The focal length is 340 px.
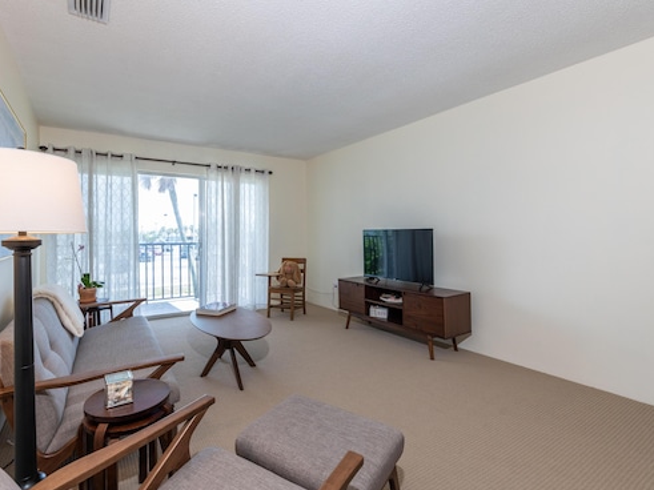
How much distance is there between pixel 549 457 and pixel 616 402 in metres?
1.05

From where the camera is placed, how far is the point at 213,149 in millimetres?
4817

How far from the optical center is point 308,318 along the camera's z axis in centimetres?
469

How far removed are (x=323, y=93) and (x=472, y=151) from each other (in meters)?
1.58

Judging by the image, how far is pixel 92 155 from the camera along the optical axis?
3776mm

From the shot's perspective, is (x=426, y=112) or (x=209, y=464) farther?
(x=426, y=112)

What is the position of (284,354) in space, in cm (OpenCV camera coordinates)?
(-44, 107, 332)

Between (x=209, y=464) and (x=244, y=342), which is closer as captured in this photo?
(x=209, y=464)

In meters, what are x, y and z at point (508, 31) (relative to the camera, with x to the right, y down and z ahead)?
(1.12, -1.35, 2.31)

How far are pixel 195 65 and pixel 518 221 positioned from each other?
3.00 m

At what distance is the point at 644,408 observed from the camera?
2584mm

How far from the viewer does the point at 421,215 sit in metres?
4.02

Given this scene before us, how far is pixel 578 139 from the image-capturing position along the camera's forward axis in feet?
9.56

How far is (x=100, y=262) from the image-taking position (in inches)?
152

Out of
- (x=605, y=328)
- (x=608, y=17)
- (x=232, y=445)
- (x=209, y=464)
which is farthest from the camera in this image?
(x=605, y=328)

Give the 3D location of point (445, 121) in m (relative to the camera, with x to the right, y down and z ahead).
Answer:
(1.21, -1.30, 3.77)

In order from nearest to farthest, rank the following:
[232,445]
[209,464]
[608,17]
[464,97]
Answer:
[209,464]
[232,445]
[608,17]
[464,97]

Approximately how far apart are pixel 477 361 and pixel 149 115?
4.03 m

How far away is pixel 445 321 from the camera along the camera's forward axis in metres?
3.28

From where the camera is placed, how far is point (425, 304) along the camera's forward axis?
3434 mm

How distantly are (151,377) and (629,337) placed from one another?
3.19 metres

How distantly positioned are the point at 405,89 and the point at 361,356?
248 cm

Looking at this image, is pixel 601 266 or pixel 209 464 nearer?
pixel 209 464
